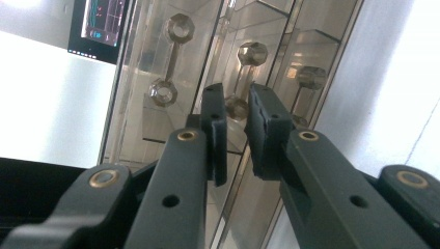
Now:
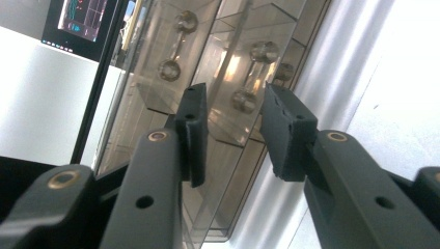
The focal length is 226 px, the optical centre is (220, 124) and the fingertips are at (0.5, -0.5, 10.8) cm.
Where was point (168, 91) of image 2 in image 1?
[166, 116]
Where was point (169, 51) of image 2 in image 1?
[162, 67]
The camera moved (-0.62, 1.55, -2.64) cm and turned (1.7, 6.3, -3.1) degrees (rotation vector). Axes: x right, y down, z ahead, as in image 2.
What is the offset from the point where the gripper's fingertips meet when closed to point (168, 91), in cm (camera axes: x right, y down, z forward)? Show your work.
In image 1: (166, 116)
Lens distortion: small
Without the rotation = (166, 116) rotated by (-1.7, -6.3, 3.1) degrees = (139, 119)
Disparity in x = 139 − 168 = -29 px
Pixels from centre = 139 − 220 = -81 px
Depth = (focal length × move right − pixels from centre × move ahead) ÷ disparity = (226 × (-0.62) − (-81) × (-2.64)) ÷ (-29) = (-140.12 − 213.84) ÷ (-29) = -353.96 ÷ (-29) = 12.2 cm
Right of the camera = (x − centre x) × depth ÷ focal length = (168 − 220) × 12.2 ÷ 226 = -2.8 cm
Down from the camera = (y − centre y) × depth ÷ focal length = (91 − 124) × 12.2 ÷ 226 = -1.8 cm
Offset = (right, down, depth) − fingertips = (-2.8, -1.8, 12.2) − (0.5, -0.5, 10.8) = (-3.3, -1.3, 1.4) cm
Between the fingers? no
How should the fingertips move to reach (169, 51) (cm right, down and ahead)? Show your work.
In image 1: (162, 67)
Lens distortion: small
Without the rotation = (162, 67) rotated by (-1.7, -6.3, 3.1) degrees = (138, 68)
Disparity in x = 138 − 169 = -31 px
Pixels from centre = 138 − 220 = -82 px
Depth = (focal length × move right − pixels from centre × move ahead) ÷ disparity = (226 × (-0.62) − (-82) × (-2.64)) ÷ (-31) = (-140.12 − 216.48) ÷ (-31) = -356.6 ÷ (-31) = 11.5 cm
Right of the camera = (x − centre x) × depth ÷ focal length = (169 − 220) × 11.5 ÷ 226 = -2.6 cm
Down from the camera = (y − centre y) × depth ÷ focal length = (51 − 124) × 11.5 ÷ 226 = -3.7 cm
Offset = (right, down, depth) − fingertips = (-2.6, -3.7, 11.5) − (0.5, -0.5, 10.8) = (-3.1, -3.2, 0.7) cm
Between the fingers? no
